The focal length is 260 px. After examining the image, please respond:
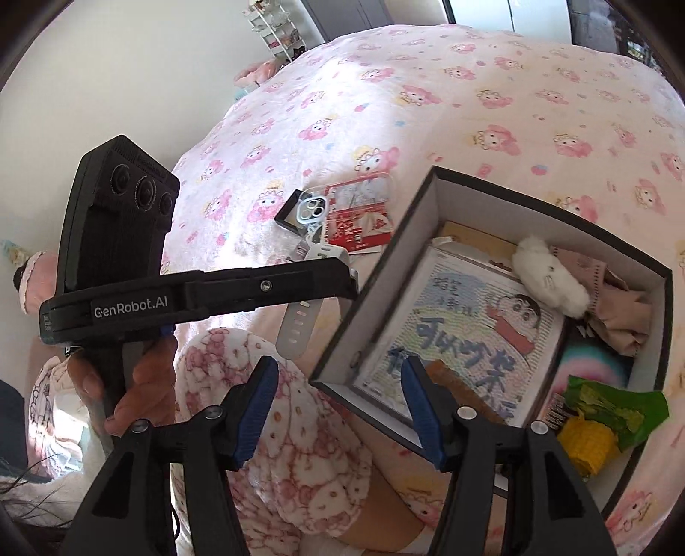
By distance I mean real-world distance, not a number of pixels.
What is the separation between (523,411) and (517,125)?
1.513 ft

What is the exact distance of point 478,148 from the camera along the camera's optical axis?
0.336 m

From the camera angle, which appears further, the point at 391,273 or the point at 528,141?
the point at 528,141

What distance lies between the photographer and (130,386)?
0.107 metres

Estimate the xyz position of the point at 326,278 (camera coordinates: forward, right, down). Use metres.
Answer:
(0.120, -0.006, -0.007)

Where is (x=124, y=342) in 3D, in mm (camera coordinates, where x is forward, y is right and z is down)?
(106, -117, 27)

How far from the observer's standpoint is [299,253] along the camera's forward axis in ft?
1.271

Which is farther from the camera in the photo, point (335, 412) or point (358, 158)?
point (358, 158)

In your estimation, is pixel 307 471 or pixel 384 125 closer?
pixel 307 471

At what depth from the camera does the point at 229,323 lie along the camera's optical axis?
1.279 ft

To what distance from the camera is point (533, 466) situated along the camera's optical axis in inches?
1.87

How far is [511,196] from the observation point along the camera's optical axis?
0.650 feet

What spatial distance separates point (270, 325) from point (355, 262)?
145mm

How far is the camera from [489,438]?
6.2 centimetres

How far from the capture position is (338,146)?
448 millimetres

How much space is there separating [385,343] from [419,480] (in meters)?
0.163

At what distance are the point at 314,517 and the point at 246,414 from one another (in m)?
0.212

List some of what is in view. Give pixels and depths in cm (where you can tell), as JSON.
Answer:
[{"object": "cartoon booklet", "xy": [471, 325], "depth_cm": 23.2}, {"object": "green packet", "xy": [612, 406]}, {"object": "pink cloth", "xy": [617, 308]}, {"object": "red card", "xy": [360, 214], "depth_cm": 36.7}, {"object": "white plush", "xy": [548, 274], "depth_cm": 18.2}, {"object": "watch strap", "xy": [296, 329], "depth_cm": 14.2}]
